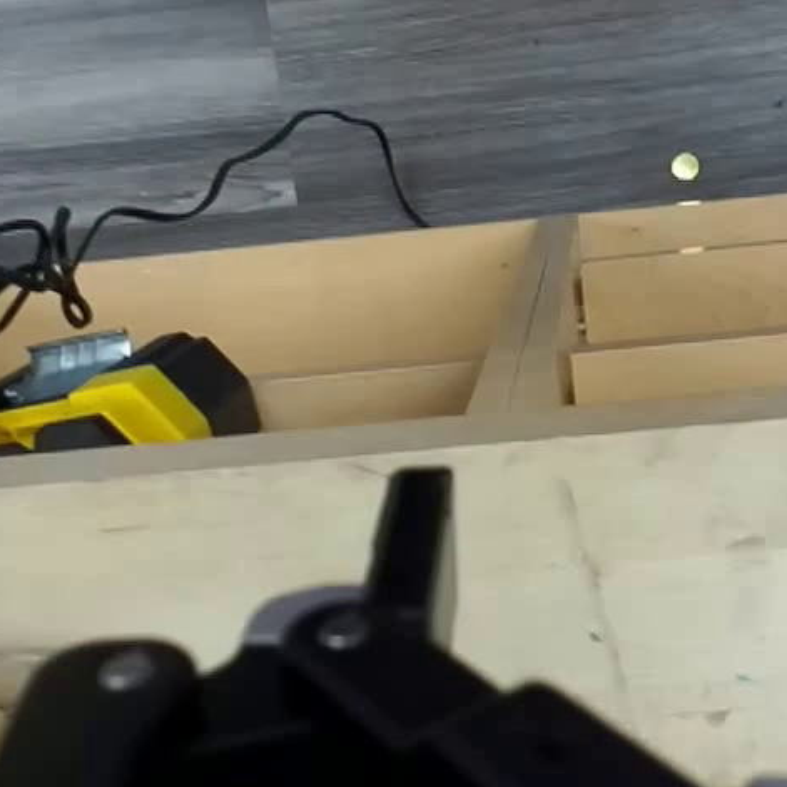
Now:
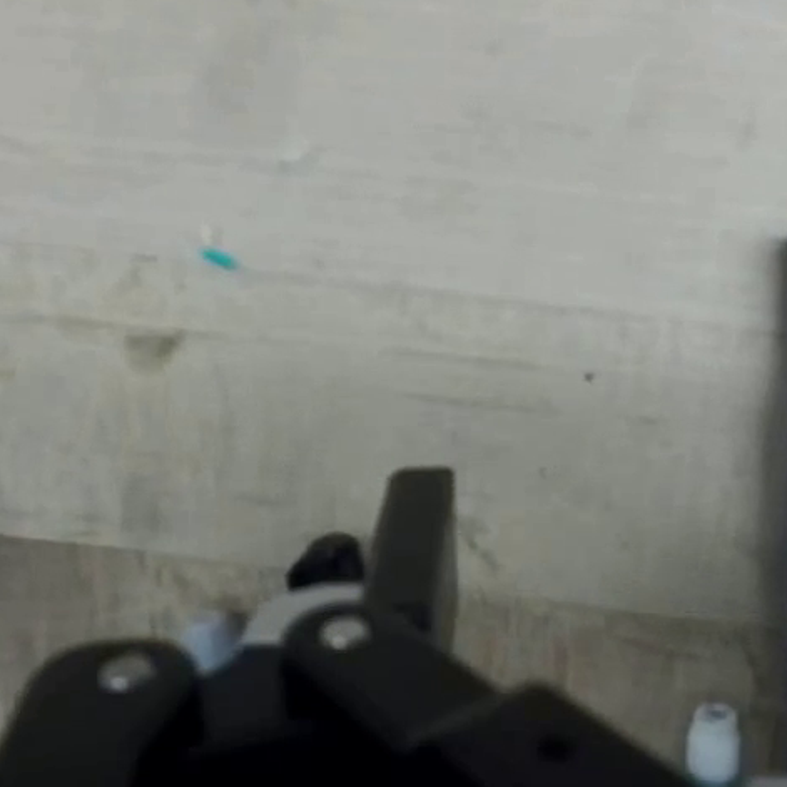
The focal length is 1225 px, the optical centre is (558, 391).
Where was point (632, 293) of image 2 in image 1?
out of view
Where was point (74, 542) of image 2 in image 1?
out of view
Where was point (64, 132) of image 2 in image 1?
[674, 642]
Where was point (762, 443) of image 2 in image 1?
out of view
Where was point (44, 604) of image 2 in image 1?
out of view
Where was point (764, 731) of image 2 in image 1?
out of view
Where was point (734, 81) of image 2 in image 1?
out of view
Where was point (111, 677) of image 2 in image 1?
on the gripper
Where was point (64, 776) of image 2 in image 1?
on the gripper
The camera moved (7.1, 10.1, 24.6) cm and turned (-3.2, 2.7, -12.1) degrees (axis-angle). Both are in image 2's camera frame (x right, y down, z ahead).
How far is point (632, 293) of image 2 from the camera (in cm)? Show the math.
Match in image 1: out of view, so can't triangulate
Depth ≈ 17.2 cm
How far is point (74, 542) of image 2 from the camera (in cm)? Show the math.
Match in image 1: out of view, so can't triangulate
Depth ≈ 18.8 cm
